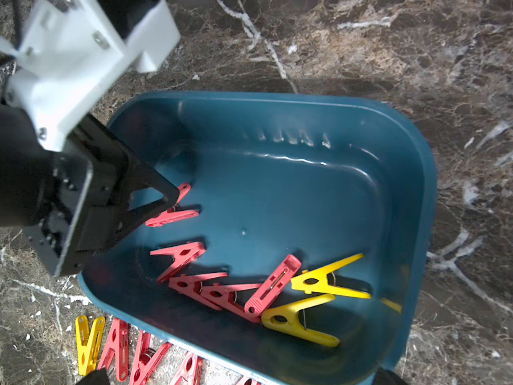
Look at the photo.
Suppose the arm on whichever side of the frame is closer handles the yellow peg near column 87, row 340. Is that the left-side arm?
yes
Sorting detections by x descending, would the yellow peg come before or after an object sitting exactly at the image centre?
after
